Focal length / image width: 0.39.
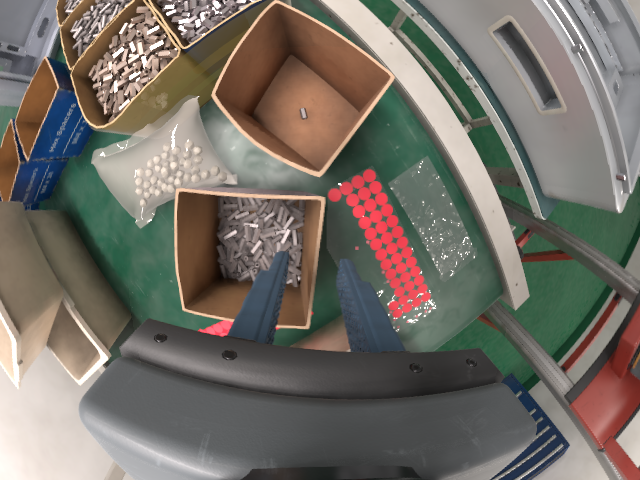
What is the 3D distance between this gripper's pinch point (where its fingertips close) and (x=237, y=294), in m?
0.122

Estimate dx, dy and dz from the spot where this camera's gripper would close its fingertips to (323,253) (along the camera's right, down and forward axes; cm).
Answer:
(1.0, -0.6, 12.5)

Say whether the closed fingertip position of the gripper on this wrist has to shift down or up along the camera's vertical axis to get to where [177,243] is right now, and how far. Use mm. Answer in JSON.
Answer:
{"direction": "up", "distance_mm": 21}

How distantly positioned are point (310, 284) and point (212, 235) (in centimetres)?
15.1

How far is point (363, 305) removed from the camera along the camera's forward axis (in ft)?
0.422

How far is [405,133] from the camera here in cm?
29.3

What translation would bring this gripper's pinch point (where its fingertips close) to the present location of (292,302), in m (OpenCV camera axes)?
(-0.026, 0.048, 0.070)

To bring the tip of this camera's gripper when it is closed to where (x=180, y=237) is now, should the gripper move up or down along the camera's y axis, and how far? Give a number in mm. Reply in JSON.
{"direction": "up", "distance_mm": 26}

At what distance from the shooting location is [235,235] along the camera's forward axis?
309mm

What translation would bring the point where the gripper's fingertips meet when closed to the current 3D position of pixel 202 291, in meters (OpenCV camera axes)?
(-0.132, 0.036, 0.055)

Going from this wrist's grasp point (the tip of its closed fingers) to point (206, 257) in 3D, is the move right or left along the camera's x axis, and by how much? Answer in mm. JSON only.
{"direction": "left", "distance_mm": 130}

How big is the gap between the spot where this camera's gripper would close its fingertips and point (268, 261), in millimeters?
124

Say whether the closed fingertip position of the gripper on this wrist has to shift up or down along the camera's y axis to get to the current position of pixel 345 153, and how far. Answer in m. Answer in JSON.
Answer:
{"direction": "up", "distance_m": 0.134}

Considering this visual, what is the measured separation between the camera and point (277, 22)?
0.174m

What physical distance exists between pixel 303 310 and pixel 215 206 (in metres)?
0.167

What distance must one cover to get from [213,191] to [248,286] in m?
0.155

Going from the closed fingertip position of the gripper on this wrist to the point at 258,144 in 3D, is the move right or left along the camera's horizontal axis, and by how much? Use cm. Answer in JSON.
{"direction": "left", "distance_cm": 4.4}

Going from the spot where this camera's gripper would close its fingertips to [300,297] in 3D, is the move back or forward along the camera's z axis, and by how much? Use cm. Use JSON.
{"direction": "forward", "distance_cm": 8.6}

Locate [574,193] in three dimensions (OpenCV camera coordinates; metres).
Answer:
(0.344, -0.063, 0.201)

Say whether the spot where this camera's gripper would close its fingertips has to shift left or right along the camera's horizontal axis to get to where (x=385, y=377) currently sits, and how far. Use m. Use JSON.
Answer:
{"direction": "right", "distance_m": 0.025}
